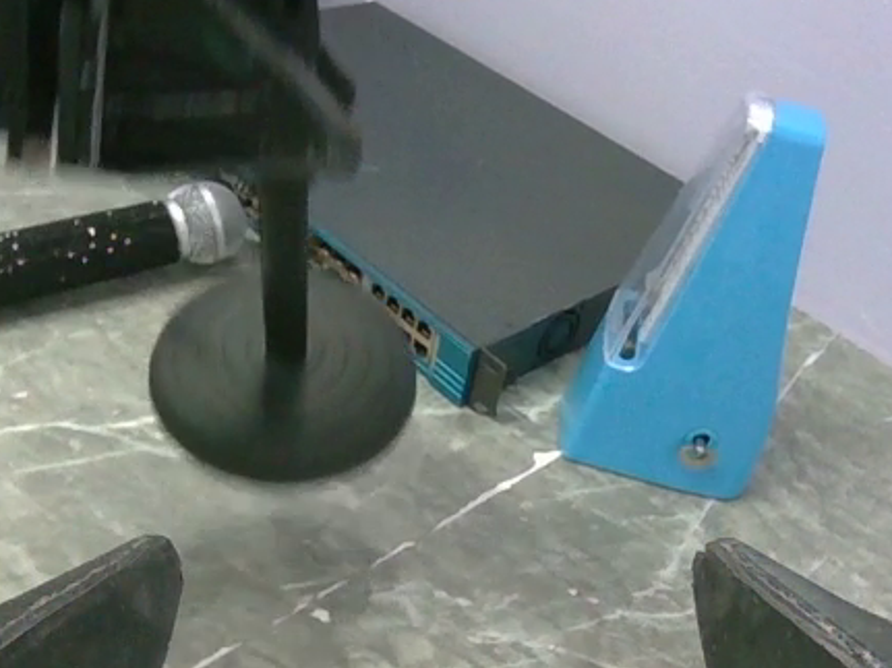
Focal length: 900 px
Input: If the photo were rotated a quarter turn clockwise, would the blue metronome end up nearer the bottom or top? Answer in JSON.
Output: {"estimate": "bottom"}
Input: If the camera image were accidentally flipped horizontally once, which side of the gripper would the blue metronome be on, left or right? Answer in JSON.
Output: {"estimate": "left"}
